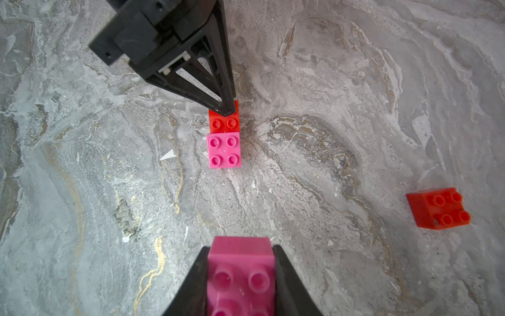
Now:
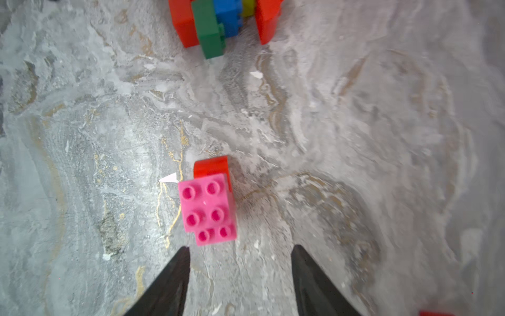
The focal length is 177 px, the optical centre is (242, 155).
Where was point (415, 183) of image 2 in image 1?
[362, 98]
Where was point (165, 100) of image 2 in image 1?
[152, 98]
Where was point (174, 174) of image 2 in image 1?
[171, 150]
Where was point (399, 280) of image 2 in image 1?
[379, 174]
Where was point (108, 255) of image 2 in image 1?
[127, 237]
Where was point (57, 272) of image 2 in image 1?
[82, 269]
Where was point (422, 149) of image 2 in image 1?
[357, 73]
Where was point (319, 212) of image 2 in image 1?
[296, 142]
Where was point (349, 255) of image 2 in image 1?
[332, 167]
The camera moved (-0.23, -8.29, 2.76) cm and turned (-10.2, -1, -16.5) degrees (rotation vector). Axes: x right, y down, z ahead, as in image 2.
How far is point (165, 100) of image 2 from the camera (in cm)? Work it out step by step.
In image 1: (152, 98)
Lens distortion: small
With the camera's turn undone = (152, 98) rotated by (10.2, 1, 16.5) degrees = (174, 36)
Disparity in y = 36 - 100 = -64 px
Pixels from centre = 36 - 155 = -119 px
Depth = (focal length · move down - pixels from centre · move ahead) / disparity = (177 · (-8.29) - (-119) · 2.76) / (-64) = (-1467.33 - (-328.44)) / (-64) = -1138.89 / (-64) = 17.8 cm
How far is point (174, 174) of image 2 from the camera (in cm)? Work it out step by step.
In image 1: (171, 150)
Lens distortion: small
With the camera's turn undone = (171, 150) rotated by (10.2, 1, 16.5) degrees = (181, 98)
Disparity in y = 98 - 174 = -76 px
Pixels from centre = 98 - 155 = -57 px
Depth = (focal length · move down - pixels from centre · move ahead) / disparity = (177 · (-8.29) - (-57) · 2.76) / (-76) = (-1467.33 - (-157.32)) / (-76) = -1310.01 / (-76) = 17.2 cm
